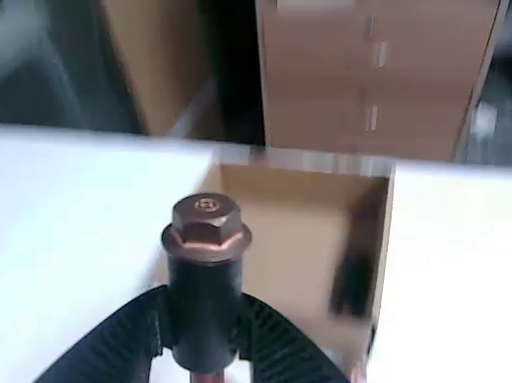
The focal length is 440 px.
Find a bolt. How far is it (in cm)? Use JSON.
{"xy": [207, 231], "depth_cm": 11.1}
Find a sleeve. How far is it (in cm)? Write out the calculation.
Pixel: (202, 296)
Edges: (168, 313), (241, 313)
Span in pixels = 241 - 168 = 73 px
True span: about 2.1 cm
Distance = focal length * true span / span in pixels = 440 * 2.1 / 73 = 12.7 cm
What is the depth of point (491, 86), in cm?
180.1
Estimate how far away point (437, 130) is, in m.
1.160
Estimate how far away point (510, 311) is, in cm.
31.3
